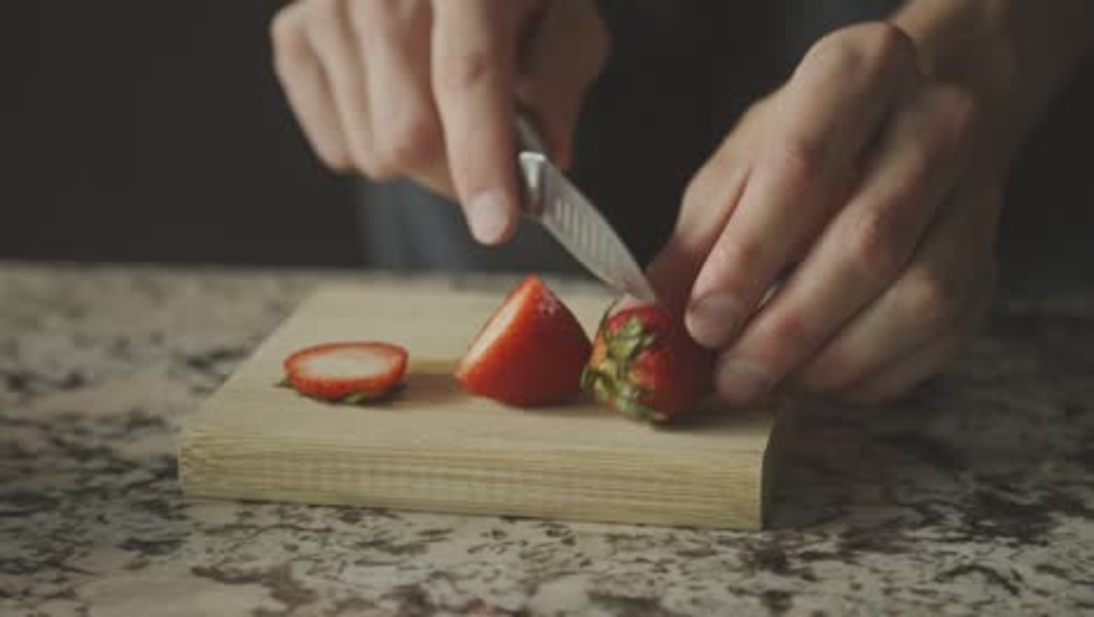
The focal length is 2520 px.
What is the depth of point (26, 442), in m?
0.828
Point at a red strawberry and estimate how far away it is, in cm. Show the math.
Position in the image: (527, 351)
Edge pixels: (475, 393), (569, 309)
Span in pixels = √((569 - 475)² + (393 - 309)²) = 126 px
True span ≈ 4.0 cm
Distance from the camera = focal length × true span / span in pixels = 2520 × 4.0 / 126 = 80.0 cm
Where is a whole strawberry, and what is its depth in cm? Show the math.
Position in the image: (648, 365)
Edge pixels: (594, 342), (709, 391)
Span in pixels = √((709 - 594)² + (391 - 342)²) = 125 px
True span ≈ 3.8 cm
Distance from the camera = focal length × true span / span in pixels = 2520 × 3.8 / 125 = 76.6 cm
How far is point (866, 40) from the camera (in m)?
0.795
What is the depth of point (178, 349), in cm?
93.1
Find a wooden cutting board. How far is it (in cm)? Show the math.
Position in the image: (464, 433)
Edge pixels: (202, 405), (767, 470)
Span in pixels = √((767 - 202)² + (470 - 405)²) = 569 px
True span ≈ 17.4 cm
Distance from the camera = focal length × true span / span in pixels = 2520 × 17.4 / 569 = 77.1 cm
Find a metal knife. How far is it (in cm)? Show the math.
Position in the image: (576, 218)
Edge pixels: (517, 115), (651, 302)
Span in pixels = √((651 - 517)² + (302 - 115)²) = 230 px
True span ≈ 7.4 cm
Distance from the camera = focal length × true span / span in pixels = 2520 × 7.4 / 230 = 81.1 cm
